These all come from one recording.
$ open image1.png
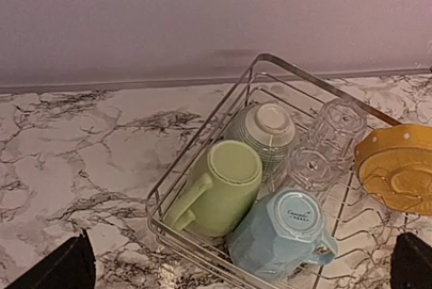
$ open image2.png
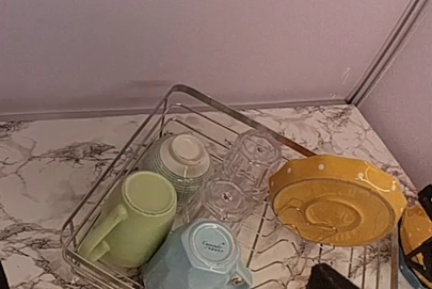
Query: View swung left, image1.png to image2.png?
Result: no
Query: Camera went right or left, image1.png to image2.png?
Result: right
